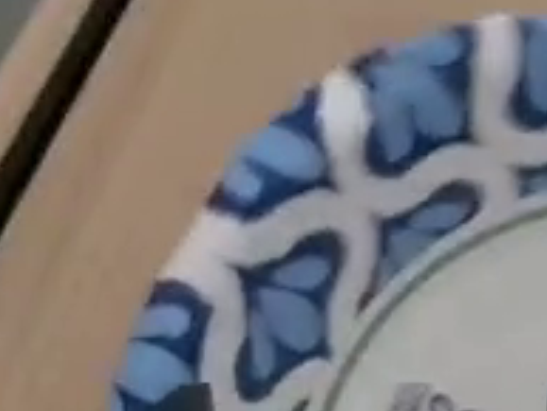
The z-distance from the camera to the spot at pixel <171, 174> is 231 millimeters.
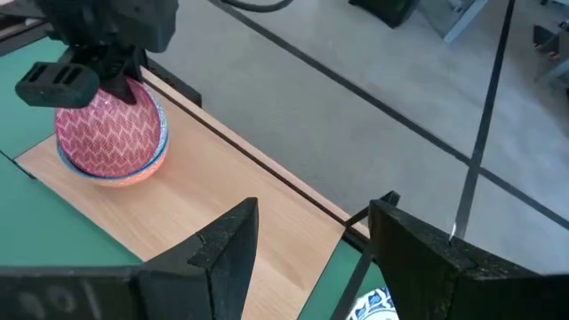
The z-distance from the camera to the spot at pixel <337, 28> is 2207 millimeters.
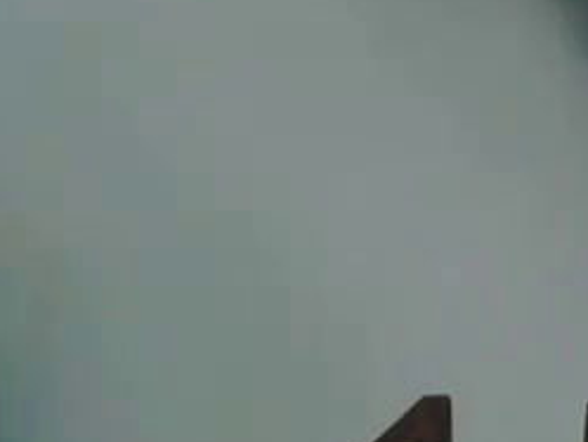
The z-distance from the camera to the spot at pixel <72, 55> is 331 millimeters.
